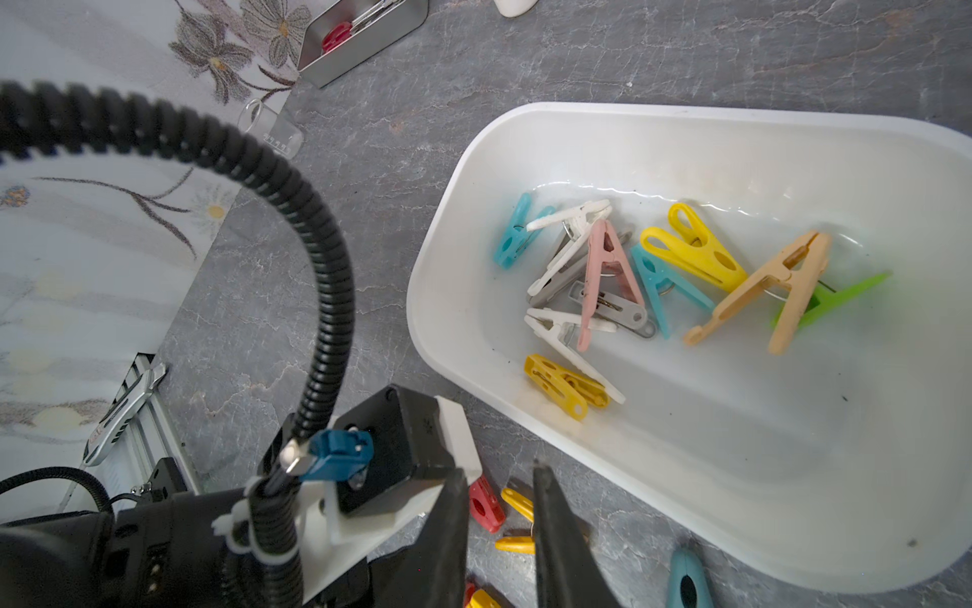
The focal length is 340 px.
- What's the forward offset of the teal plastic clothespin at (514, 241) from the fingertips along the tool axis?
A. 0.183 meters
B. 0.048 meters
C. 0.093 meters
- A
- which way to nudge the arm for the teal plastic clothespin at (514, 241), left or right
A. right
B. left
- A
